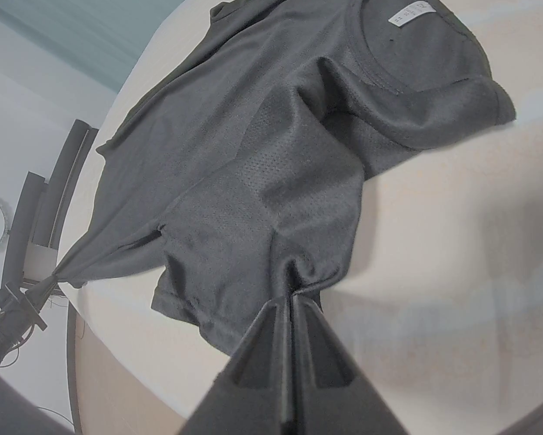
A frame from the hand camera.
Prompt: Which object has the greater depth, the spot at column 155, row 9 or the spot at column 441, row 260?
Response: the spot at column 155, row 9

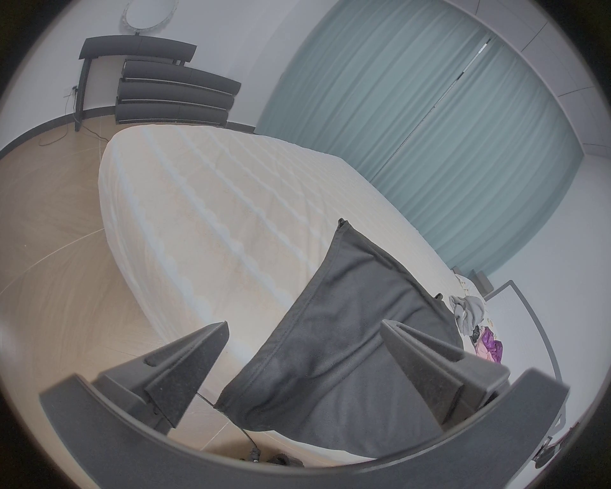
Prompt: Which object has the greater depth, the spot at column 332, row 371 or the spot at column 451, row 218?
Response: the spot at column 451, row 218

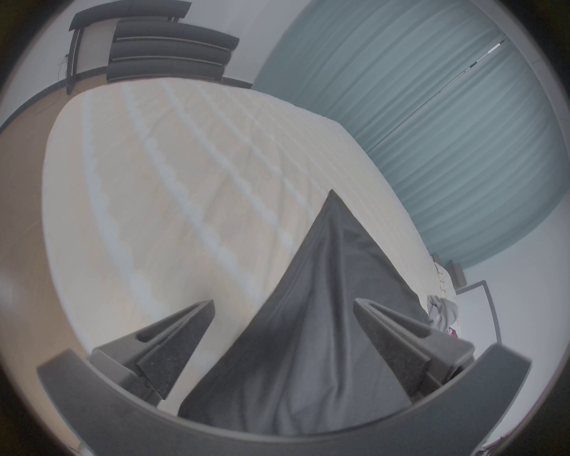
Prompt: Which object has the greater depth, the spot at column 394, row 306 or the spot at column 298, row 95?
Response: the spot at column 298, row 95

